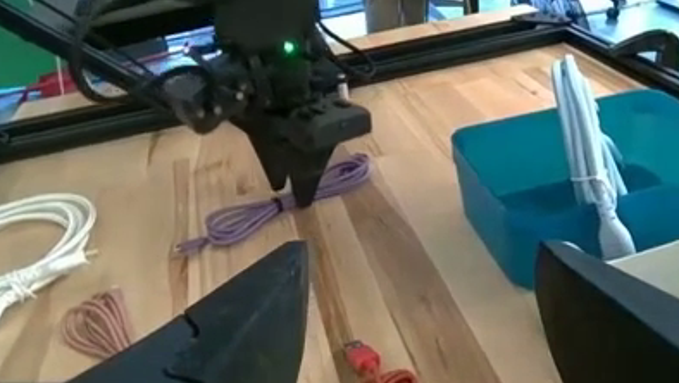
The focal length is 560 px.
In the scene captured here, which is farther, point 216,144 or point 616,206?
point 216,144

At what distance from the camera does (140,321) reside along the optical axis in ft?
1.326

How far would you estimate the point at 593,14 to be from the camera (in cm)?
336.2

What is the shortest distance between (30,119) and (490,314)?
0.600 meters

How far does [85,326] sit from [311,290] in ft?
0.521

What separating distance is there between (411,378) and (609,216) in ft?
0.492

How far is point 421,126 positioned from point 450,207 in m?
0.151

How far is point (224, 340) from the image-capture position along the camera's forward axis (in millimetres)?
68

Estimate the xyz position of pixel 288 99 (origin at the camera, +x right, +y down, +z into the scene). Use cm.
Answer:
(-3.5, -6.6, 39.6)

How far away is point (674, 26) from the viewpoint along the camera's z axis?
3041mm

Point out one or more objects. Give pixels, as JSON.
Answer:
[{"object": "cable", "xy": [267, 213]}]

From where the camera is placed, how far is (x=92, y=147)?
652 mm

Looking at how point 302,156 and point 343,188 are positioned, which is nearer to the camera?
point 302,156

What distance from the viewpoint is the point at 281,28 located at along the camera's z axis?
0.346 m

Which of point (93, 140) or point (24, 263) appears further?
point (93, 140)

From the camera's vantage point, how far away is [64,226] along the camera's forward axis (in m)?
0.518

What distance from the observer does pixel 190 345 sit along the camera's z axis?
0.067 m

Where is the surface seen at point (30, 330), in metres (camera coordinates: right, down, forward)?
(-0.219, 0.098, 0.414)
